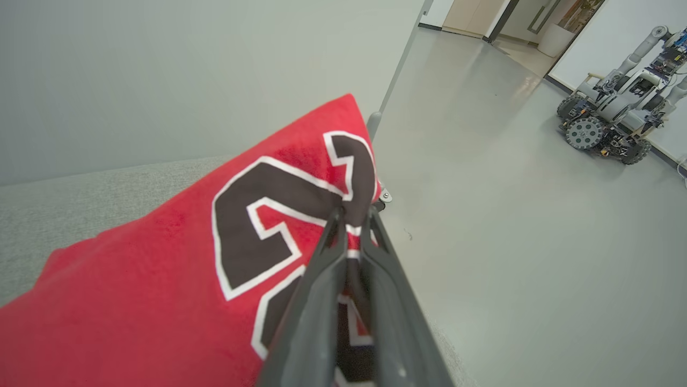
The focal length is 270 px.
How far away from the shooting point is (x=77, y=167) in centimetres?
45.3

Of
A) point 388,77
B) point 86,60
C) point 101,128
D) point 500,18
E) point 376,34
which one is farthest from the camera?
point 500,18

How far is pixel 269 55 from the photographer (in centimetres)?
50.9

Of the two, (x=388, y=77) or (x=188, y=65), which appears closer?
(x=188, y=65)

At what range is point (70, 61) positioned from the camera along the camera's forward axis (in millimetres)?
376

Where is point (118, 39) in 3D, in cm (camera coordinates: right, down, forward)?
(-34.0, -23.2, 38.6)

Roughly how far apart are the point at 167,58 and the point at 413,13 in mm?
506

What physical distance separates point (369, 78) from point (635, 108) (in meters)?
1.722

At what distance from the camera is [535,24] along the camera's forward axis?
3.132 metres

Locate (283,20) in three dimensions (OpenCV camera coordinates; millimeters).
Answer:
(-108, -311, 476)

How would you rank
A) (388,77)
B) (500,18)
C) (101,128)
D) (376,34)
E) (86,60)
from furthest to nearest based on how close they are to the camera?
(500,18), (388,77), (376,34), (101,128), (86,60)

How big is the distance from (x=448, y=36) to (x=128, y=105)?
2.971 m

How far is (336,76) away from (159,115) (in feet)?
1.233

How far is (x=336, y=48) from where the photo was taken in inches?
22.19

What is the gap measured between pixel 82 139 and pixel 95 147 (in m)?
0.025

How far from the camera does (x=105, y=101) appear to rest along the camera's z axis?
1.434 feet

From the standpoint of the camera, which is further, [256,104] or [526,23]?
[526,23]

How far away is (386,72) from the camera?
2.220ft

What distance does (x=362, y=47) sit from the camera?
0.592 metres

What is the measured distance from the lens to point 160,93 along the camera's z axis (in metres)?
0.469

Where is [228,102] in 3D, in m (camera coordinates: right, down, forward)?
(-0.234, -0.183, 0.541)

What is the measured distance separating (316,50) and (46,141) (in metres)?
0.513

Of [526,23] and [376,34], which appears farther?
[526,23]
